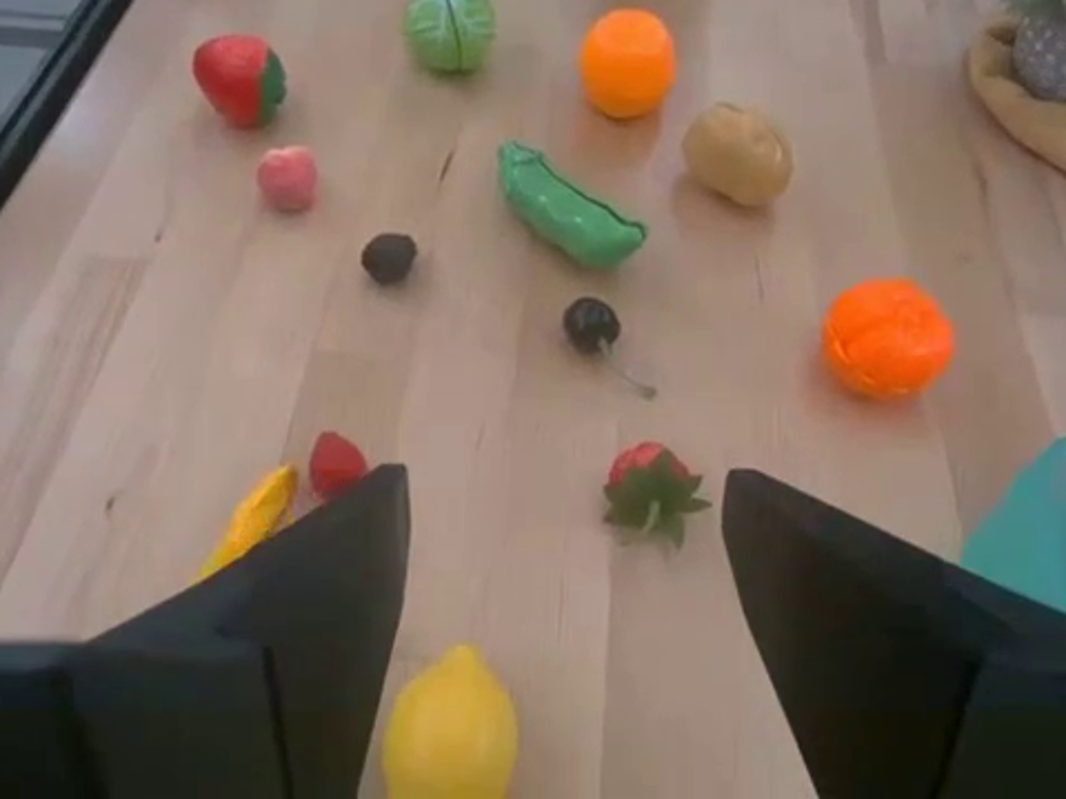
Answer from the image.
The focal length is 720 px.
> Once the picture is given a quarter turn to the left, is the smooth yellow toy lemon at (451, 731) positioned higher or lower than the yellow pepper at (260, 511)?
higher
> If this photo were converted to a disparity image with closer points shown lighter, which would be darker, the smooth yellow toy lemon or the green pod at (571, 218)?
the green pod
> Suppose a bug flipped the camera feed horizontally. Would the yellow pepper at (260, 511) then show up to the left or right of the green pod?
right
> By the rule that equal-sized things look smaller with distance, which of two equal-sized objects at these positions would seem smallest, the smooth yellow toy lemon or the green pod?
the green pod
